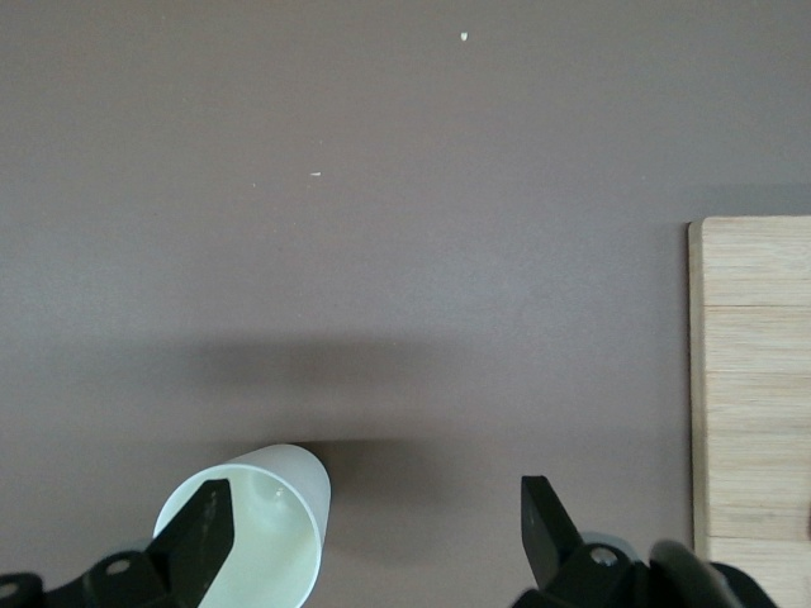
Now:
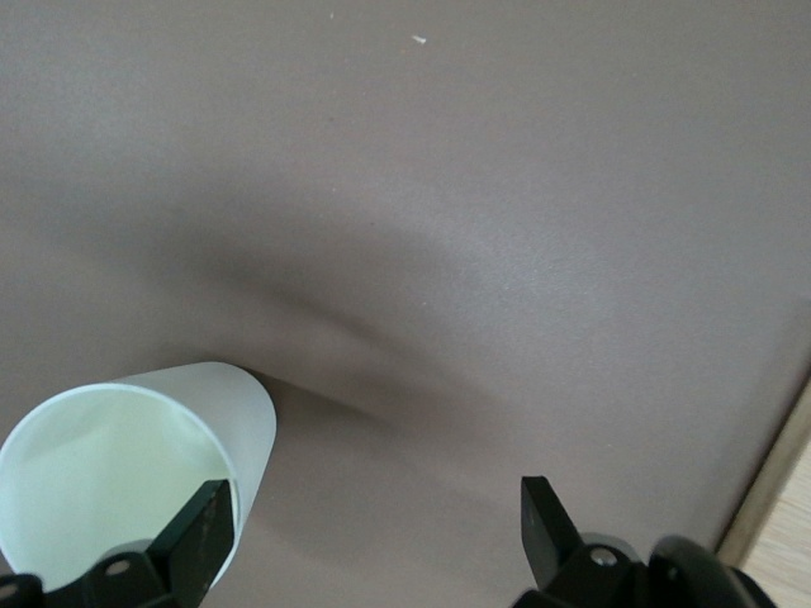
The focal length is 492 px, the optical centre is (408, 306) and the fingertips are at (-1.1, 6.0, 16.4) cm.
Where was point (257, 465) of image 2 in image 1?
[323, 502]
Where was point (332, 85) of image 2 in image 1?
[272, 227]
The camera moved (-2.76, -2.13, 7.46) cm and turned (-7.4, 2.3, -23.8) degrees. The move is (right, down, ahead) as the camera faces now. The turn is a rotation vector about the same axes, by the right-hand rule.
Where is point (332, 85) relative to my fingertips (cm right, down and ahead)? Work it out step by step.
In image 1: (272, 227)
Lens distortion: small
Corrected for the turn = (272, 227) rotated by (7.4, -2.3, 23.8) degrees = (305, 105)
Parallax in x = 305 - 332 = -27 px
Pixels from centre = 305 - 408 = -103 px
Depth = (focal length × move right - pixels from centre × move ahead) / parallax = (492 × (-2.76) - (-103) × 7.46) / (-27) = (-1357.92 - (-768.38)) / (-27) = -589.54 / (-27) = 21.8 cm
Right of the camera = (x - centre x) × depth / focal length = (332 - 408) × 21.8 / 492 = -3.4 cm
Down from the camera = (y - centre y) × depth / focal length = (85 - 306) × 21.8 / 492 = -9.8 cm
From the fingertips = (right, down, depth) - fingertips = (-3.4, -9.8, 21.8) - (-1.1, 6.0, 16.4) = (-2.3, -15.8, 5.4) cm
Between the fingers? no
